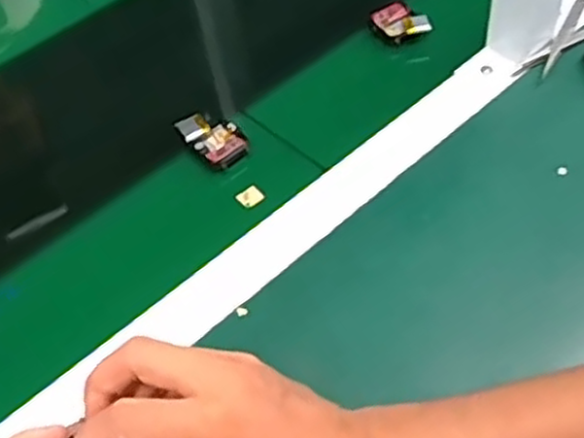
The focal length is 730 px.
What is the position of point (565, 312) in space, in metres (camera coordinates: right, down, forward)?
(0.174, 0.060, 0.451)

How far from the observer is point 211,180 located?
53.9 cm

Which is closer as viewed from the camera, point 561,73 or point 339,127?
point 561,73

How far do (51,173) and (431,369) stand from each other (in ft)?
2.482

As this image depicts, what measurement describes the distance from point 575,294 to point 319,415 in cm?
21.2

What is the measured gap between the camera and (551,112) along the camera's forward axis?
0.534 meters

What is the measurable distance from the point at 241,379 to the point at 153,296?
7.77 inches

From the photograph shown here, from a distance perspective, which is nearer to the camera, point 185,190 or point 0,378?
point 0,378

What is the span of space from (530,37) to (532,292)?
0.214 m

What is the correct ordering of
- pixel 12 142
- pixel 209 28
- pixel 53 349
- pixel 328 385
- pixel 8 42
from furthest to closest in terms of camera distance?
pixel 12 142 > pixel 209 28 > pixel 8 42 > pixel 53 349 > pixel 328 385

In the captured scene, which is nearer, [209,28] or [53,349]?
[53,349]

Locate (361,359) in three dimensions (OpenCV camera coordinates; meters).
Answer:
(0.044, 0.088, 0.443)

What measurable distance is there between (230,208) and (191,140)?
67 millimetres

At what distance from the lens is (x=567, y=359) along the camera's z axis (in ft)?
1.408

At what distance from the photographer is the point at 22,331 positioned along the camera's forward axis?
48.1 centimetres

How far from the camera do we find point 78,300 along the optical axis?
1.620 ft

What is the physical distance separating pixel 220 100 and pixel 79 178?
235mm

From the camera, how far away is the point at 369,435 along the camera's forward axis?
1.109 feet

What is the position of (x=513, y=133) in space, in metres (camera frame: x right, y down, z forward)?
(0.162, -0.062, 0.527)

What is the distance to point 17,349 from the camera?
477 millimetres

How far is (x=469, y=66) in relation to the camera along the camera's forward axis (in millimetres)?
582

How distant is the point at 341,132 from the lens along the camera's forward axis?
0.744 m

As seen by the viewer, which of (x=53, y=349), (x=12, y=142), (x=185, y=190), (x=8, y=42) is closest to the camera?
(x=53, y=349)
